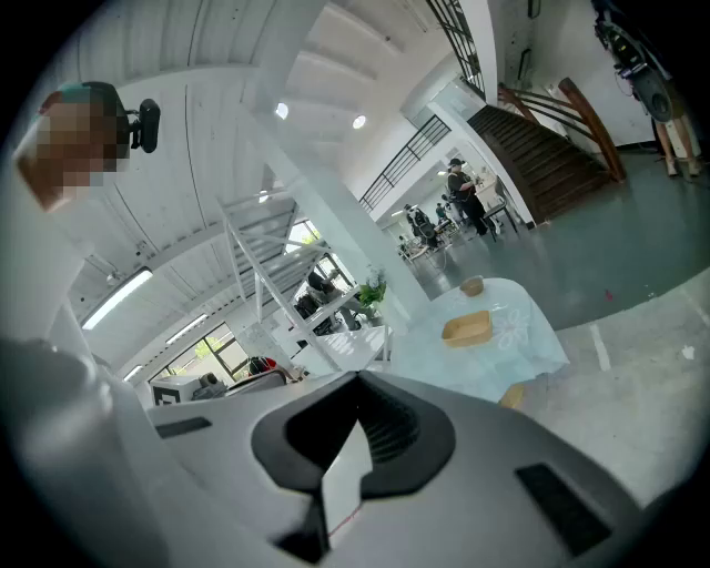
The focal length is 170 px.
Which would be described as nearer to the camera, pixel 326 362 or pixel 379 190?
pixel 326 362

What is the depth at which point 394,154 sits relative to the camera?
4692 mm

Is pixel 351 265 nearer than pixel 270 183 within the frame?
Yes

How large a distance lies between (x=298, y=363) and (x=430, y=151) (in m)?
6.32

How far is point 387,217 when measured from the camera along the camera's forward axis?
5.75 metres

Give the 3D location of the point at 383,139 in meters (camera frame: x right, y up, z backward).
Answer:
(0.887, 4.973, -4.560)

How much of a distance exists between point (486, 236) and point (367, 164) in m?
5.00

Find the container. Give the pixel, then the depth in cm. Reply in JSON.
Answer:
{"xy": [467, 326], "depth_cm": 52.7}

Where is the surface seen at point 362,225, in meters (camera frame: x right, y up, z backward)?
(0.030, 0.355, -0.948)

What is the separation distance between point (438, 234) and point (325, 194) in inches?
163.56

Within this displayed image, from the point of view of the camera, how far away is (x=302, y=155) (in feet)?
2.93

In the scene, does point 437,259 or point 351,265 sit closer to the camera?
point 351,265

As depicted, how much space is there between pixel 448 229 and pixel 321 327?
13.703 ft

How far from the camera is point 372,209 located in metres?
6.16

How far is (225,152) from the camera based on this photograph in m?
1.12

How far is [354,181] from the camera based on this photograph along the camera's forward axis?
5.83 m

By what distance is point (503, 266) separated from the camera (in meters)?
1.50

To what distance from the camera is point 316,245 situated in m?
1.05
